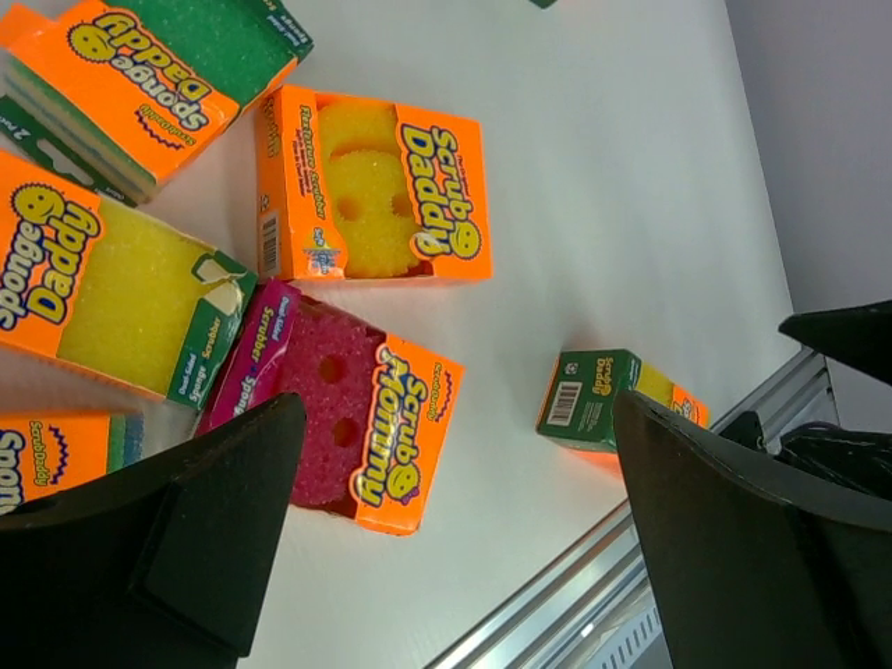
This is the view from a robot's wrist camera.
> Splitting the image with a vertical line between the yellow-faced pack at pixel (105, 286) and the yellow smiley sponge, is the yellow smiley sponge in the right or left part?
right
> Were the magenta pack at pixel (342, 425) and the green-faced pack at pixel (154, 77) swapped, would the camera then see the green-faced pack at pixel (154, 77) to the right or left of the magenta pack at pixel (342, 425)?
right
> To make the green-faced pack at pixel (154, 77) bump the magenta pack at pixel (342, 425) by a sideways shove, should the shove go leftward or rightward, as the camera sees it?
rightward
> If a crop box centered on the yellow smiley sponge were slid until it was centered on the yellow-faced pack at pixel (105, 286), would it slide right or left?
left
